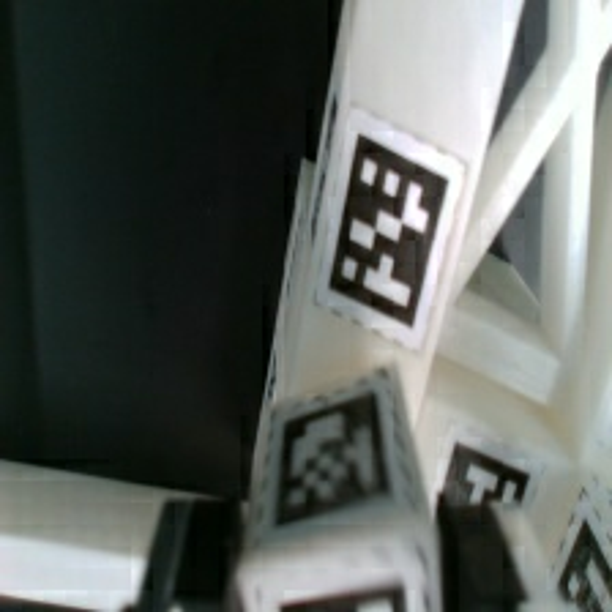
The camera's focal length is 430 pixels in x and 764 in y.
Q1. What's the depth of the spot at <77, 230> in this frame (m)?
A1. 0.193 meters

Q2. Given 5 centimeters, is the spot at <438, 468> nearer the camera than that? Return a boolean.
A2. false

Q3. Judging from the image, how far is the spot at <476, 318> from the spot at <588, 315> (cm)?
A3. 2.9 centimeters

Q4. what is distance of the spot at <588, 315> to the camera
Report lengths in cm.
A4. 10.7 centimeters

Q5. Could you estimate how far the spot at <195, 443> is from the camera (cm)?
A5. 21.7 centimeters

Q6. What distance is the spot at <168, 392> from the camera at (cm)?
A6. 21.1 centimeters

